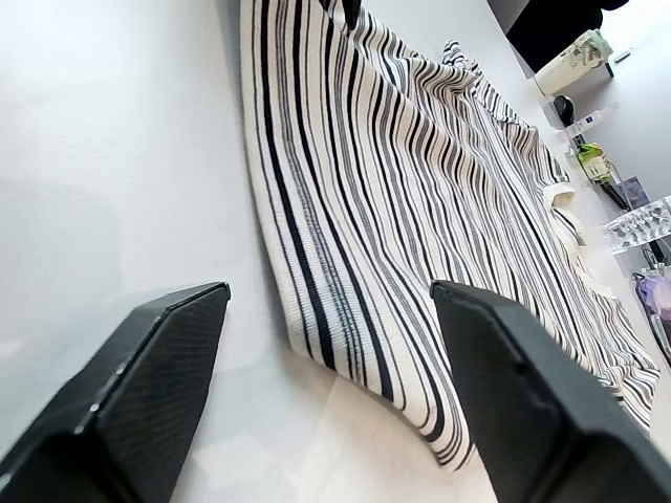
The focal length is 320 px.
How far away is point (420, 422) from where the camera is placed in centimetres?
12.5

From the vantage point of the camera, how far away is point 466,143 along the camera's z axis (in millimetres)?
293

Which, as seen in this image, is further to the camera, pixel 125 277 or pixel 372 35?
pixel 372 35

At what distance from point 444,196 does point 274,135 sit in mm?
136

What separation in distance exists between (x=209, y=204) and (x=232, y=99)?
0.06 m

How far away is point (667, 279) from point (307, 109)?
83.3 cm

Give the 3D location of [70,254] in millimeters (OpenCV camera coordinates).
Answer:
(-76, -5, 92)

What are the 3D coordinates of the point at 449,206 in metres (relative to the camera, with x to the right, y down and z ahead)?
(0.083, -0.046, 0.228)

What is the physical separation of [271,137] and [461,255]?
0.14 m

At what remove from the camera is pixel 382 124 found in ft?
0.67

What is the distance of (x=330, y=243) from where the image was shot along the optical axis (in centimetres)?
13.5

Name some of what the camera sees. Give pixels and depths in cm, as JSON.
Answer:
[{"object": "T-shirt", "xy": [398, 158], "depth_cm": 20.8}]

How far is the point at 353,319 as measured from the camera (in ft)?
0.40

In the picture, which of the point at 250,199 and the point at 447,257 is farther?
the point at 447,257

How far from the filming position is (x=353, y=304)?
125 mm

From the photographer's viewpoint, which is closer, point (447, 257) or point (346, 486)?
point (346, 486)

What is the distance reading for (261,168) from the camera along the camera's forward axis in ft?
0.45

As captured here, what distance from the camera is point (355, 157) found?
0.18 m
